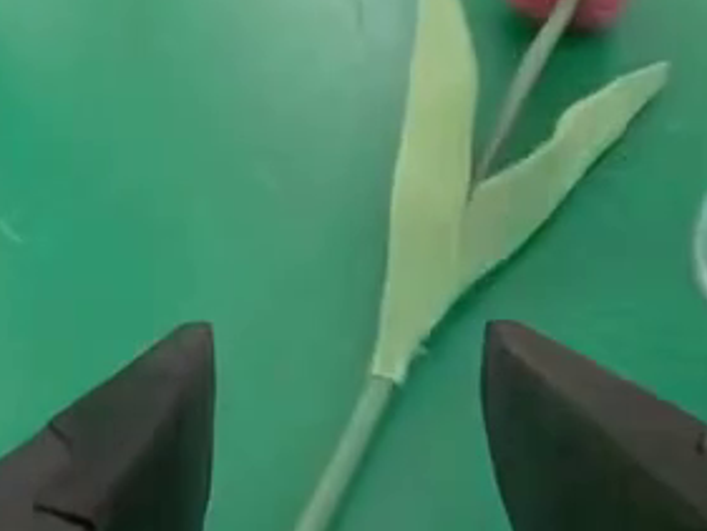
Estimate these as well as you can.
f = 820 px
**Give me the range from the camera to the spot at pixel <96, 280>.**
about 7.7 in

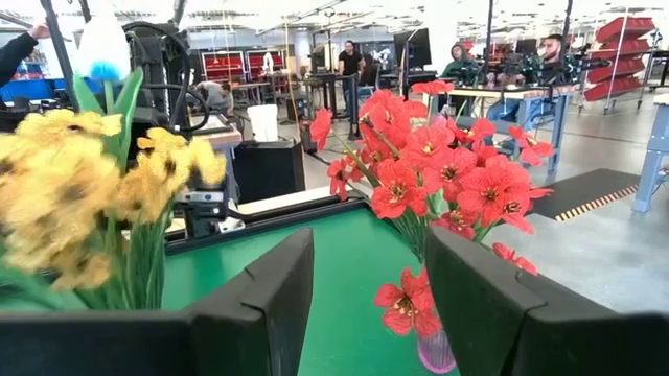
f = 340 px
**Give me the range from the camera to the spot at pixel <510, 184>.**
about 7.9 in

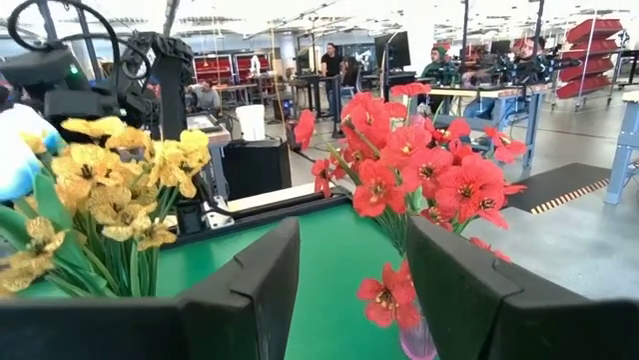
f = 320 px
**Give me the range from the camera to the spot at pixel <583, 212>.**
about 93.9 in

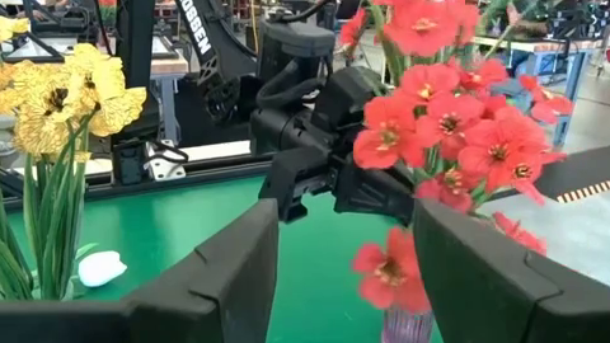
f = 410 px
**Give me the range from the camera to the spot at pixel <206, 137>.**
about 113.1 in

